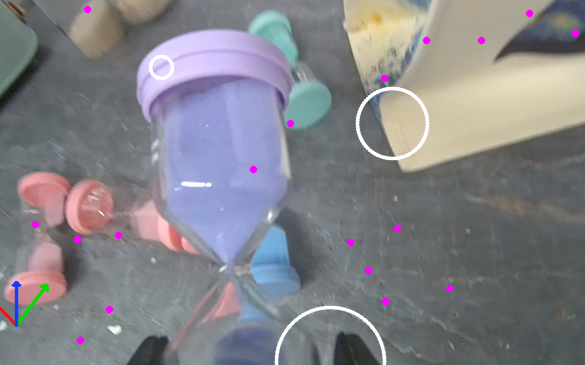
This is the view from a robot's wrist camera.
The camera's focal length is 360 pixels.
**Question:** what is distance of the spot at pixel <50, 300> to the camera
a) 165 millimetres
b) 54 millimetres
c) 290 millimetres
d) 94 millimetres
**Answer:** c

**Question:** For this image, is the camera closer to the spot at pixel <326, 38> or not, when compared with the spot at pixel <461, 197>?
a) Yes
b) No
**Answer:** b

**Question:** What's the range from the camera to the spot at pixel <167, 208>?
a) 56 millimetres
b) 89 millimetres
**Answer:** b

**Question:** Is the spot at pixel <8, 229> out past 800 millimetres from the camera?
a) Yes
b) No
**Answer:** b

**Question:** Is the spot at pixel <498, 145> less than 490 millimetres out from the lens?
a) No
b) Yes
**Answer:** b

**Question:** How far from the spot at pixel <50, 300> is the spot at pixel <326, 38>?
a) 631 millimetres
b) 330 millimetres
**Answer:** b

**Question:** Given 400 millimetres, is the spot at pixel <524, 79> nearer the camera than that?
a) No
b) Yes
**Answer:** b

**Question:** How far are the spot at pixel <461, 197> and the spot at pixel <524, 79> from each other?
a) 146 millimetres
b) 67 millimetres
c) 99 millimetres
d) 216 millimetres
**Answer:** c

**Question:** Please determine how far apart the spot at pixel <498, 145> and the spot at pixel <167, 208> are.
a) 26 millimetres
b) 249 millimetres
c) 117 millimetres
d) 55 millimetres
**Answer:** b

